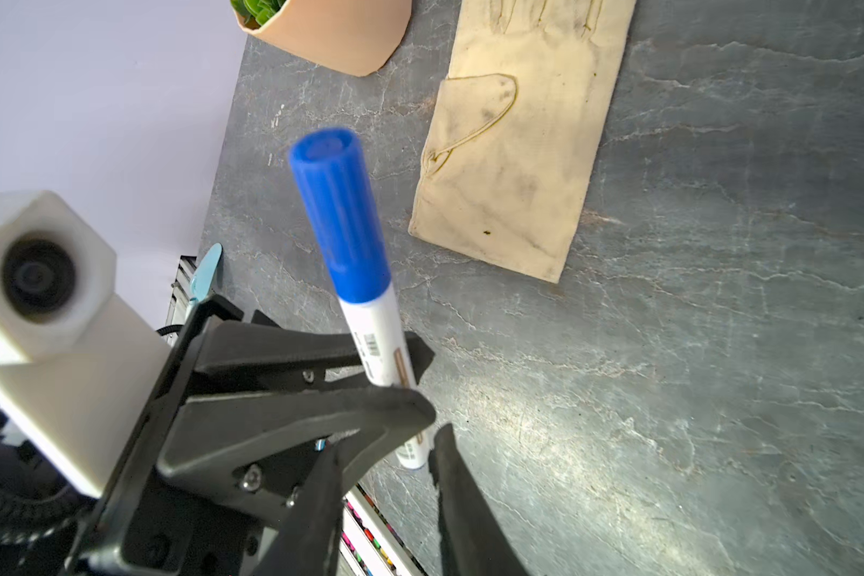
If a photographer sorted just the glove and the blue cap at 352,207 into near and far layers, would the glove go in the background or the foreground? the background
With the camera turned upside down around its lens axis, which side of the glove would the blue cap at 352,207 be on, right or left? right
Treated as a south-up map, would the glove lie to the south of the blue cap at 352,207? yes
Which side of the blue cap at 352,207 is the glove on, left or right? right
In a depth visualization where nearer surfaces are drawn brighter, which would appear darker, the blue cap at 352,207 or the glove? the glove
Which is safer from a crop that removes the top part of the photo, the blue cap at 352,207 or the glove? the blue cap
